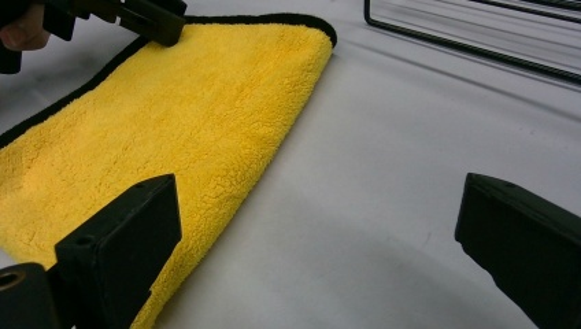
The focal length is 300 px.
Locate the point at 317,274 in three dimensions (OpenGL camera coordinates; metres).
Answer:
(0.012, -0.048, -0.128)

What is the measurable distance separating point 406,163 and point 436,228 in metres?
0.036

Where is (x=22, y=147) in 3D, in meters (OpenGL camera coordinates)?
(-0.157, 0.010, -0.174)

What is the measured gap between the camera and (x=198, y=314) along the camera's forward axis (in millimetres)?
126

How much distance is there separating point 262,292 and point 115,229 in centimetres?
8.2

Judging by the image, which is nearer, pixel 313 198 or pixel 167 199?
pixel 167 199

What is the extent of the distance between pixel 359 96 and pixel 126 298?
0.159 meters

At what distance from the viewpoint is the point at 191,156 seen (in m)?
0.158

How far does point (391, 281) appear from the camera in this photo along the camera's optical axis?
12.1 centimetres

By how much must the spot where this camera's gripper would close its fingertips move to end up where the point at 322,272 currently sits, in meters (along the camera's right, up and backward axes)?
(0.005, -0.040, -0.016)

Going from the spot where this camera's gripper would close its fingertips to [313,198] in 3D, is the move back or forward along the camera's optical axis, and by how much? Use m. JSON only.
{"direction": "forward", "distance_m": 0.037}

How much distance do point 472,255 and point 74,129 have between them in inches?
8.60

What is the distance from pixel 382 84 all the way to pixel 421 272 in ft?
0.375

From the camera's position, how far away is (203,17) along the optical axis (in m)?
0.234

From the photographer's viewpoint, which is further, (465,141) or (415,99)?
(415,99)

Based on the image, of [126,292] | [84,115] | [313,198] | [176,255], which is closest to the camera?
[126,292]

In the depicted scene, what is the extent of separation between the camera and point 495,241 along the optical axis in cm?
7.6

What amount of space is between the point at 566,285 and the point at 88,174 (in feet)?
0.645

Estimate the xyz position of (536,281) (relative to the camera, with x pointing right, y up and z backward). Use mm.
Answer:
(55, -26, -66)

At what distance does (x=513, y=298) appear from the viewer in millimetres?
73

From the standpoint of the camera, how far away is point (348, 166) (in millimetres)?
156

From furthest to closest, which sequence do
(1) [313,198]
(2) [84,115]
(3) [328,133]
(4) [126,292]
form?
(2) [84,115] → (3) [328,133] → (1) [313,198] → (4) [126,292]

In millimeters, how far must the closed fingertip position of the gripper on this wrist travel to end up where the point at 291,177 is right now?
46

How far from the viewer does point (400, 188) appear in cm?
14.4

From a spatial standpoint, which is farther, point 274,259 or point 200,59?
point 200,59

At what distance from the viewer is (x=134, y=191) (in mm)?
78

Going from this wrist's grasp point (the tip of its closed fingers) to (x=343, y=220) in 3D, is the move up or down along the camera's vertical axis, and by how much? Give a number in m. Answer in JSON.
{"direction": "down", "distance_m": 0.020}
